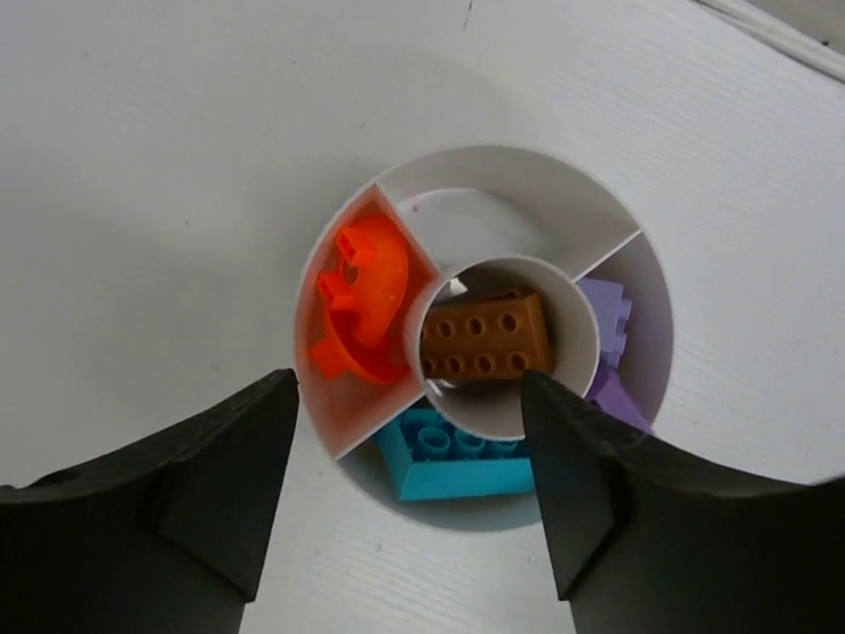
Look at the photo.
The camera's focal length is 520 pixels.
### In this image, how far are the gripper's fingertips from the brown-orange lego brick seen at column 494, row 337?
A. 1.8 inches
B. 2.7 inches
B

